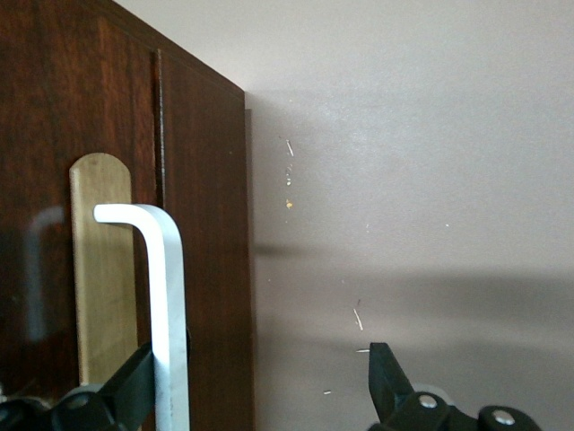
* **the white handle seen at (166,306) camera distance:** 5.2 inches
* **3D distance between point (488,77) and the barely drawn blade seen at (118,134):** Not in frame
